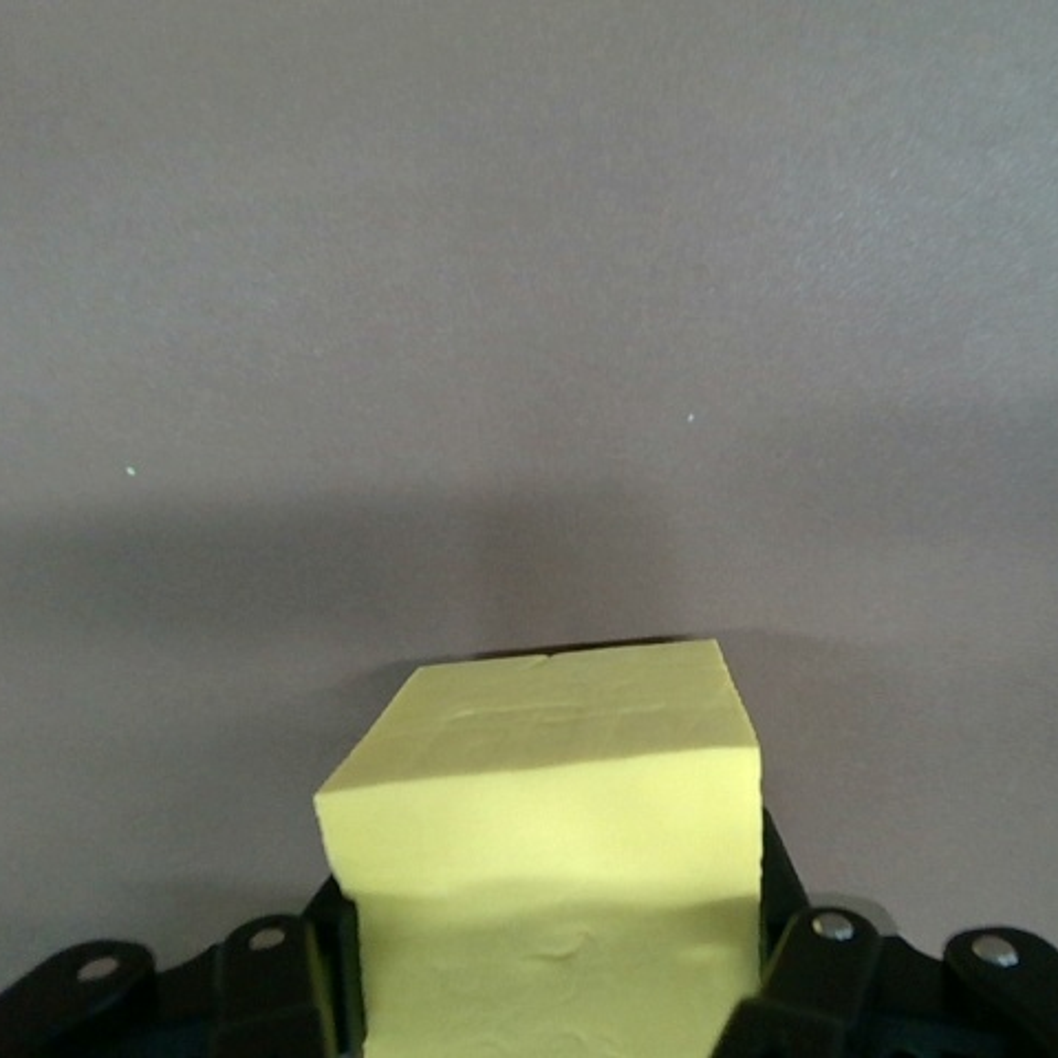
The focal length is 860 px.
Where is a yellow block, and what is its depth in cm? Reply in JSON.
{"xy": [543, 821], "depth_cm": 11.5}
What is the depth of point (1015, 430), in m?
0.181
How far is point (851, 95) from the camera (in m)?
0.171
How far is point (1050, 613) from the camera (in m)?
0.187
